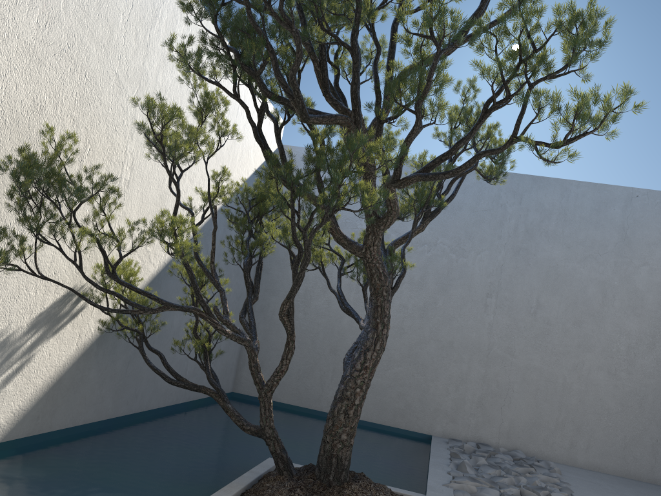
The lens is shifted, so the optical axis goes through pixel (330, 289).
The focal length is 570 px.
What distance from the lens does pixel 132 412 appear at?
163 inches

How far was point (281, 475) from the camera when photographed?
2.99 meters

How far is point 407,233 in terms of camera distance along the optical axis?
132 inches

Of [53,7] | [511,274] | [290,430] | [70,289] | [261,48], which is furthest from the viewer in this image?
[511,274]

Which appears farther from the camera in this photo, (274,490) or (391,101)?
(274,490)

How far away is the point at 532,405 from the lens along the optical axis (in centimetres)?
555

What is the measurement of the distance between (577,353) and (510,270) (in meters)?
1.02

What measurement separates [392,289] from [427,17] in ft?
5.08

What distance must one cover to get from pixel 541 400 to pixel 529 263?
4.41 feet

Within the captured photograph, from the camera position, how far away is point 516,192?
578 cm

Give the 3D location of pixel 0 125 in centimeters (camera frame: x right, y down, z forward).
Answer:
(-149, -74, 257)

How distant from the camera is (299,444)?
4405 millimetres

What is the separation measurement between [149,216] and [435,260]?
9.95 feet

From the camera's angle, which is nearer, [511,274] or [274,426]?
[274,426]

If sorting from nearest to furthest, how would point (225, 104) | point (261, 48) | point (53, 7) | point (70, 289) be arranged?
point (261, 48) < point (70, 289) < point (53, 7) < point (225, 104)

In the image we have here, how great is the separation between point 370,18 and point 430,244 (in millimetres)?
3650

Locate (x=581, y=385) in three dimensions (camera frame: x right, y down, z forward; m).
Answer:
(2.41, 0.92, 5.49)

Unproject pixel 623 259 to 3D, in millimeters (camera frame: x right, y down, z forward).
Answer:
(2837, -291, 5522)

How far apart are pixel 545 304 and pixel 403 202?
276 centimetres

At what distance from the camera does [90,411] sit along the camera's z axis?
11.9 feet

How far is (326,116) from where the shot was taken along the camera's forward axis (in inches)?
99.8

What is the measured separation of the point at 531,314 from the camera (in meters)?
5.63

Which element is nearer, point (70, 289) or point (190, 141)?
point (70, 289)
